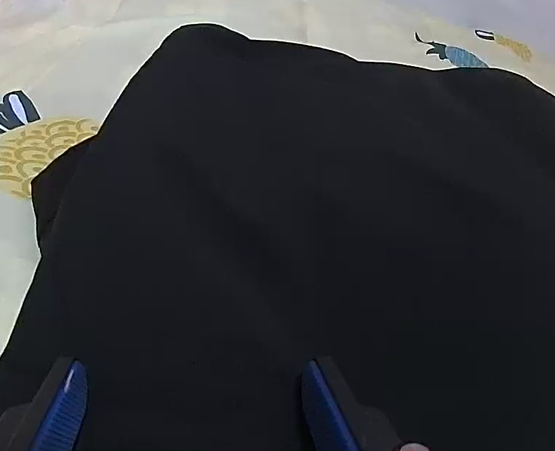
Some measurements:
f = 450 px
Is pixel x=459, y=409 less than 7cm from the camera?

no

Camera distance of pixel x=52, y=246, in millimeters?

142mm or so.

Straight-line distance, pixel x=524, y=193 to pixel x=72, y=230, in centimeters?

They're about 22cm apart.

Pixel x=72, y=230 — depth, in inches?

Roughly 6in from the viewpoint.

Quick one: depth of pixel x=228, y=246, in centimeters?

It's about 16cm away.

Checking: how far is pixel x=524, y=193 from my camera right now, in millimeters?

Maybe 218mm.

